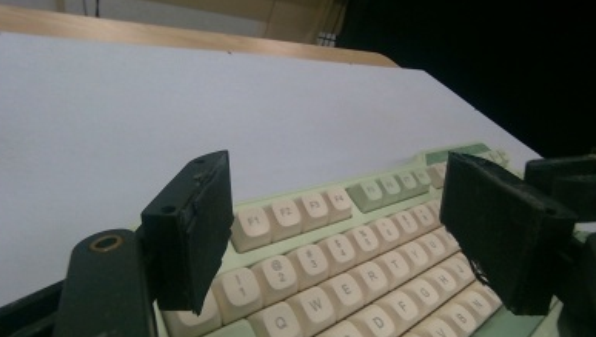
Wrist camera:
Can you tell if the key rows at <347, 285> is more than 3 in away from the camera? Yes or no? Yes.
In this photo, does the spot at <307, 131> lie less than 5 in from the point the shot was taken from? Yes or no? No.
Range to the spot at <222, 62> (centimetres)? 36.0 cm.
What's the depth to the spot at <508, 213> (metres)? 0.075 m.
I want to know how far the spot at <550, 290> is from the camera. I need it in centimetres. 6.9 cm.
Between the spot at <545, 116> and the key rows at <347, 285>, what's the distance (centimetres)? 97.1 cm.
